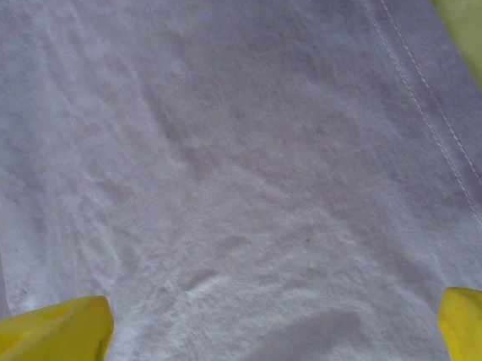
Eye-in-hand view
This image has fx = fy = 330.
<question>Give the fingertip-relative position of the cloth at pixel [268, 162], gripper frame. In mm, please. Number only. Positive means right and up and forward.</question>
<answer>(-2, 9, 89)</answer>
